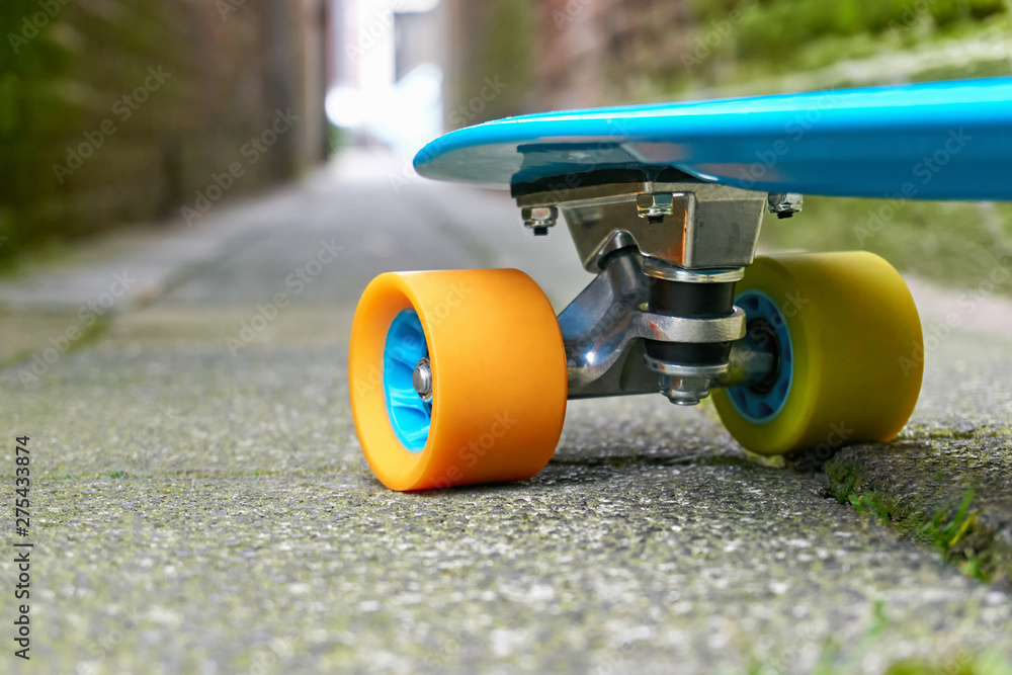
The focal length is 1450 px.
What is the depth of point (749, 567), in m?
0.329
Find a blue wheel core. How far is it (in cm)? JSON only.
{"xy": [401, 383], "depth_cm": 43.1}
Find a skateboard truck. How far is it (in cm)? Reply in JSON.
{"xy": [657, 282], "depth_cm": 39.3}
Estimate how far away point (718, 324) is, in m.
0.384
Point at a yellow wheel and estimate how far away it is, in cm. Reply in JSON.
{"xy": [455, 376], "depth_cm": 37.8}
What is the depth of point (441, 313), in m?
0.384
